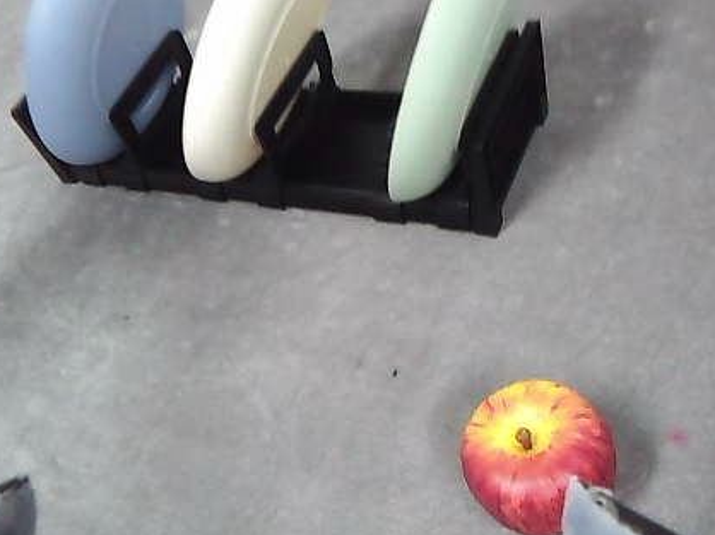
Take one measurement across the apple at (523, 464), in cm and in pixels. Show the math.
True size ≈ 6.8 cm
Endpoints: (481, 504), (590, 405)
Size in the image = √((590 - 481)² + (504 - 405)²) = 147 px
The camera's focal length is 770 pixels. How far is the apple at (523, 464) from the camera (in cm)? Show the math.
Distance = focal length × true size / size in the image = 770 × 6.8 / 147 = 35.6 cm
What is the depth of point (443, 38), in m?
0.377
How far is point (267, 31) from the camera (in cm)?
47.4
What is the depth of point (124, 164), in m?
0.634
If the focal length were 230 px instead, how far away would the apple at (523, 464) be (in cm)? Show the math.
Distance = focal length × true size / size in the image = 230 × 6.8 / 147 = 10.6 cm
